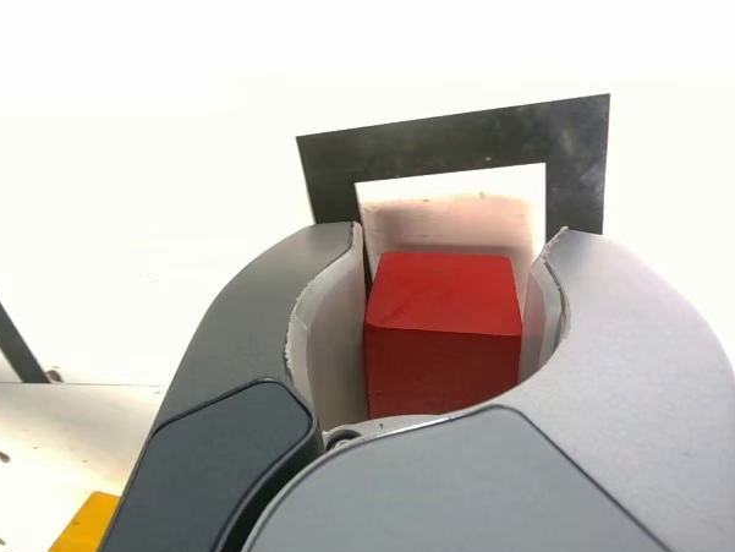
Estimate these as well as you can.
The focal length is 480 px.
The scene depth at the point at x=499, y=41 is 14 cm.
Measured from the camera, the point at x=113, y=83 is 16 cm away.
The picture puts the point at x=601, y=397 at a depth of 6 cm.
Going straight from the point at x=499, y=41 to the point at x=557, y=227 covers 6 cm.
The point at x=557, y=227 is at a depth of 16 cm.
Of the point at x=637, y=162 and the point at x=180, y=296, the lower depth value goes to the point at x=637, y=162.
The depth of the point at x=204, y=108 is 16 cm.
